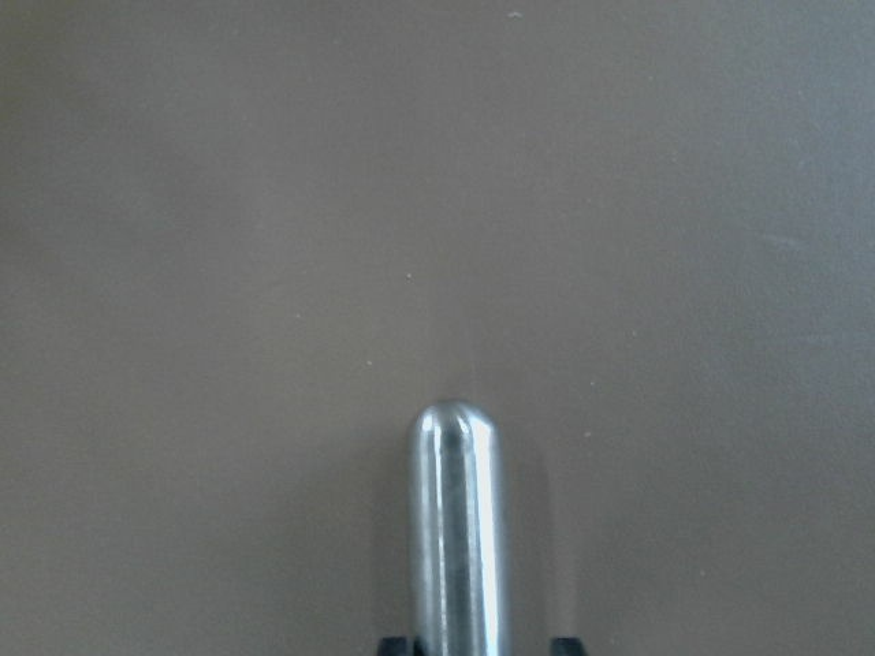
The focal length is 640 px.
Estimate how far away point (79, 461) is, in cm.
17.5
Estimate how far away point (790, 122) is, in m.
0.18
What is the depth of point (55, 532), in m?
0.17
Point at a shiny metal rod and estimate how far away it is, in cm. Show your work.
Location: (457, 498)
Edge pixels: (411, 532), (504, 527)
Size in the image = √((504 − 411)² + (532 − 527)²) = 93 px
True size ≈ 2.4 cm
Depth = focal length × true size ÷ size in the image = 640 × 2.4 ÷ 93 = 16.5 cm
